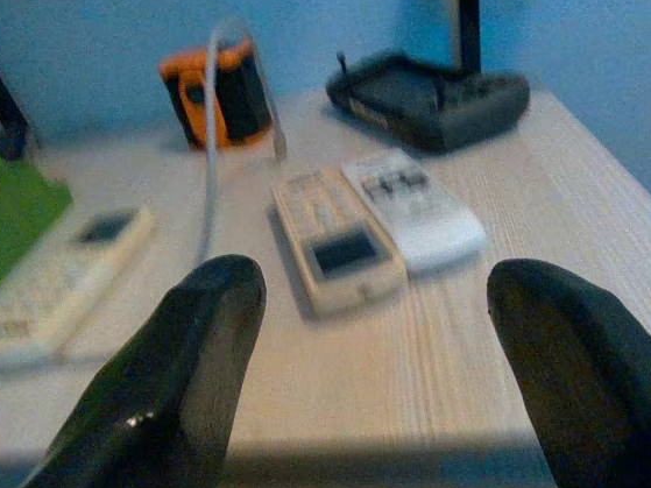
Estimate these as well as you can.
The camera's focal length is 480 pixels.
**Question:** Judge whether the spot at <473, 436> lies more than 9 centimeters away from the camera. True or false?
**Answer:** true

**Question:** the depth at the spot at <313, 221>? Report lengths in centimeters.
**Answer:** 31.5 centimeters

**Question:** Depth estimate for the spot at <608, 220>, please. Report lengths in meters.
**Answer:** 0.286 meters

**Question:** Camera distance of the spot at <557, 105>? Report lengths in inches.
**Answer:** 17.0 inches

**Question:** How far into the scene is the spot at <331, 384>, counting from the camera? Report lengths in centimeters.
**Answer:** 23.1 centimeters

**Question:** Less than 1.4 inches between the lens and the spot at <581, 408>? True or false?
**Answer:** false

